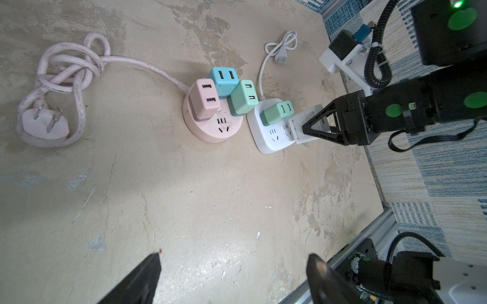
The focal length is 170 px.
### What displacement of the green plug seen at (281, 110), in camera-frame left/right, up/down and forward/back, would make it coincide with the teal plug seen at (242, 99)?
A. 67 mm right, 10 mm up and 26 mm back
B. 67 mm left, 10 mm up and 26 mm back
B. 67 mm left, 10 mm up and 26 mm back

### Is the teal plug seen at (242, 99) narrow enough to fit in the gripper, which opens to 30 mm?
A. No
B. Yes
A. No

